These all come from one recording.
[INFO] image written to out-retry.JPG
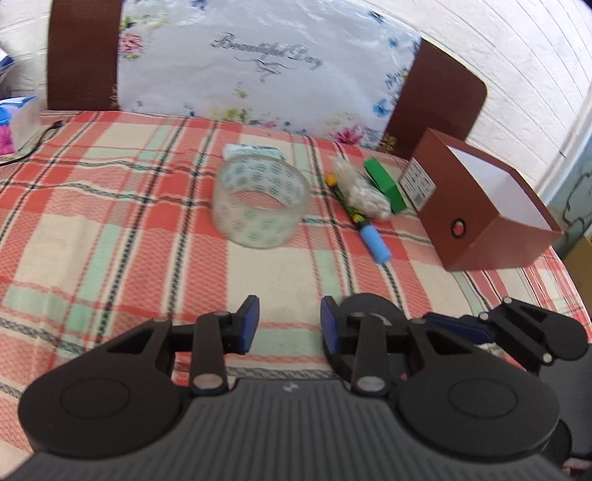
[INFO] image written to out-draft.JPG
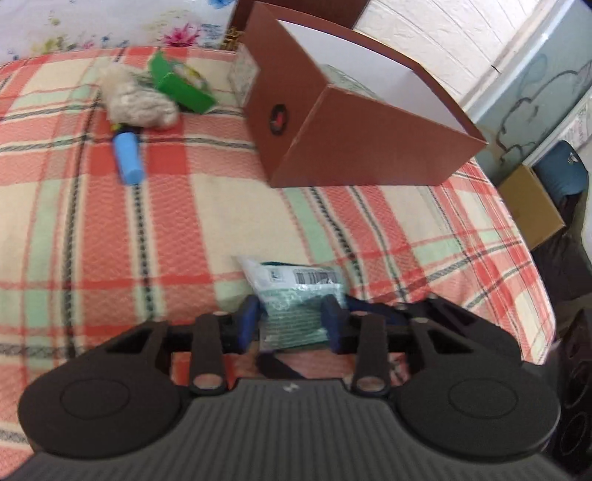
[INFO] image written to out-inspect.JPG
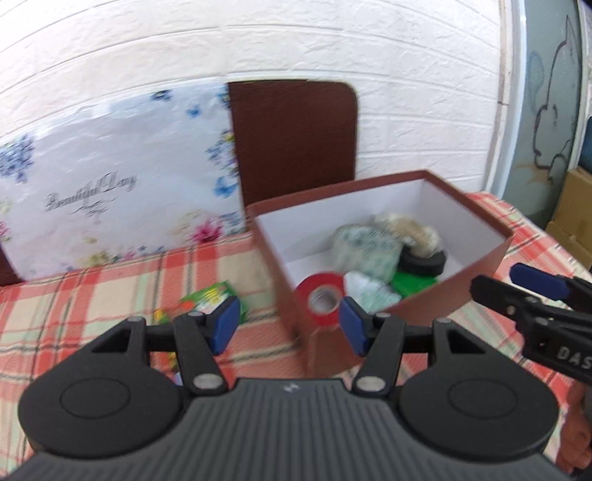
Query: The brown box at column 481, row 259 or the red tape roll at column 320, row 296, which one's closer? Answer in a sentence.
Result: The brown box is closer.
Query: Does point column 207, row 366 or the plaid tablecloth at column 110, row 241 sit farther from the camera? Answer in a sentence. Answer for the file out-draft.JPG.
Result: I'd go with the plaid tablecloth at column 110, row 241.
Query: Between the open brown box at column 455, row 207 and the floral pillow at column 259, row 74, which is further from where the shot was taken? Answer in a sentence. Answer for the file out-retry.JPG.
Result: The floral pillow is deeper.
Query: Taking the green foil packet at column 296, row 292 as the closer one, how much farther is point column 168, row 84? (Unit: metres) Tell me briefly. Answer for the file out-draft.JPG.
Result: by 0.040 m
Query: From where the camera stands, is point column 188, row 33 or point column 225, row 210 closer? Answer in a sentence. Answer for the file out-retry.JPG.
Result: Point column 225, row 210 is the nearer one.
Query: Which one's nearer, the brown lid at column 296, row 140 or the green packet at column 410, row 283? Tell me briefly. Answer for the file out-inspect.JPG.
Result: Going with the green packet.
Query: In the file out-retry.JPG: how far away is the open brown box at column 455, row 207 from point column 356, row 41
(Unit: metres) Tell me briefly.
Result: Straight line: 0.287 m.
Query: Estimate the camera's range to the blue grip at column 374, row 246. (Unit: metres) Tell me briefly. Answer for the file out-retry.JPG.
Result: 0.270 m, roughly.
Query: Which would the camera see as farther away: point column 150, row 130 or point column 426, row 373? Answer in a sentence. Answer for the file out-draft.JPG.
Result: I'd go with point column 150, row 130.
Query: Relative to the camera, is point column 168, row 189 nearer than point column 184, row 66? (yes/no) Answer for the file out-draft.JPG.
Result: Yes
